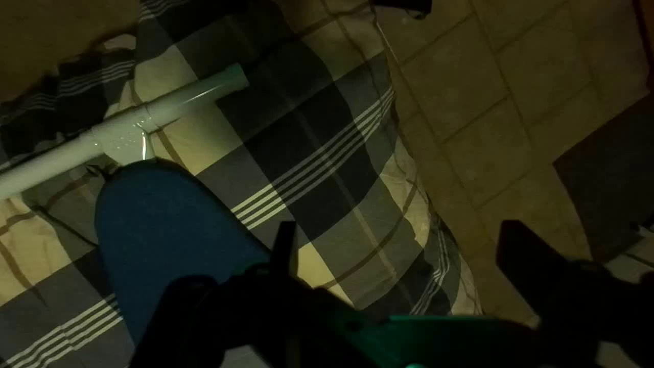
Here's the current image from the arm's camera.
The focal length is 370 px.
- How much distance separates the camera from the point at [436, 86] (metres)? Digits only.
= 1.278
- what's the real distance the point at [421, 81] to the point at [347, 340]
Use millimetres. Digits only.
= 1281
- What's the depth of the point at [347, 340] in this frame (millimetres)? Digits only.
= 81
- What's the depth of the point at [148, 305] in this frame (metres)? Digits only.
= 0.471
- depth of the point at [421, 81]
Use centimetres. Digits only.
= 126.4
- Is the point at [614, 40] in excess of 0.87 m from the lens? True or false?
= true
